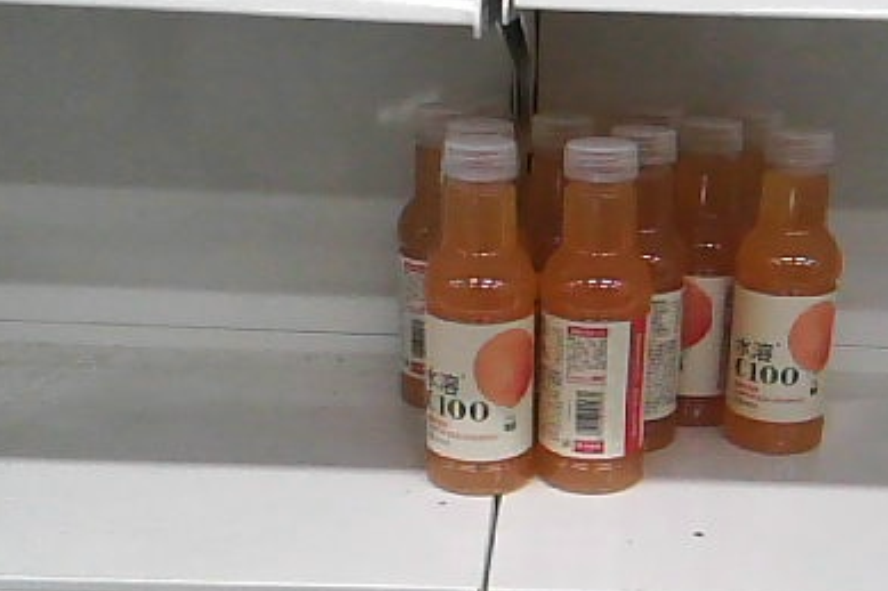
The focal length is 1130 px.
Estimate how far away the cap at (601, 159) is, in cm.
58.9
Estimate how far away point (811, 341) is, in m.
0.681
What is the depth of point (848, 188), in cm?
80.9
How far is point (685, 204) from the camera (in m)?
0.690
